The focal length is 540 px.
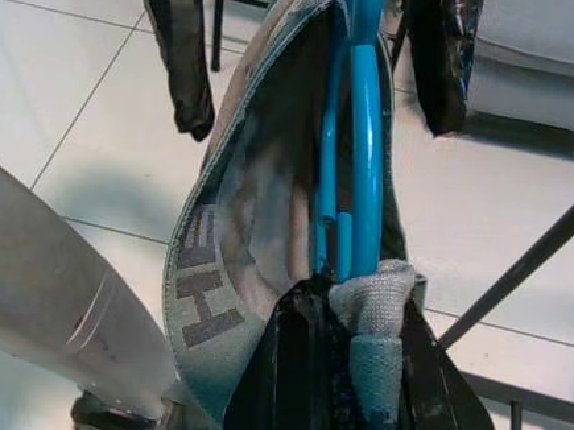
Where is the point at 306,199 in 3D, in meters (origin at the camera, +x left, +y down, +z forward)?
(-0.006, -0.004, 0.148)

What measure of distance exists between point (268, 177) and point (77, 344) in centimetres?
26.0

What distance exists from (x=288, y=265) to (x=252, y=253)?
0.012 meters

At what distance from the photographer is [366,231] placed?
82mm

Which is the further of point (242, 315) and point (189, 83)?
point (189, 83)

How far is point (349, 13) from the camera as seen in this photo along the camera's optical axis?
97mm

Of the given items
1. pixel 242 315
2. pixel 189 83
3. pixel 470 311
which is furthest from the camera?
pixel 470 311

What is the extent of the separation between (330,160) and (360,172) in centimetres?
4.5

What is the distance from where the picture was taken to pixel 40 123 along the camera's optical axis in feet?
3.527

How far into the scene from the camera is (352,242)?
8.3 centimetres

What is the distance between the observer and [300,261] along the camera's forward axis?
148 mm

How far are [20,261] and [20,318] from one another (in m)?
0.034

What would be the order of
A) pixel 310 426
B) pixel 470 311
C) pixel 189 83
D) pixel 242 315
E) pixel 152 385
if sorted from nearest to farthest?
pixel 310 426 < pixel 242 315 < pixel 189 83 < pixel 152 385 < pixel 470 311

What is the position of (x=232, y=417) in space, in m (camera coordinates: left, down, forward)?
(0.007, 0.028, 0.072)

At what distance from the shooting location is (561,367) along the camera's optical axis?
0.892 meters

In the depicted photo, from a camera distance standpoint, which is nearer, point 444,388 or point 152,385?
point 444,388

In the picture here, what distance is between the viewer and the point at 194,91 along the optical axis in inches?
5.84

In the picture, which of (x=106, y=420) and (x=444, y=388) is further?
(x=106, y=420)

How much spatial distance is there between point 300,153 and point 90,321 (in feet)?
0.849

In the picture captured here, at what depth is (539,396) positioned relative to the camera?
74.2 centimetres

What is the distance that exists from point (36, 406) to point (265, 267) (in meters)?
0.792

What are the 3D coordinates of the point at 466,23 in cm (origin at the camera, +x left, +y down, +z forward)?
(-4.0, -4.2, 11.8)

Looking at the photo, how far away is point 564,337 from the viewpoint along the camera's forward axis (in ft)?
3.025
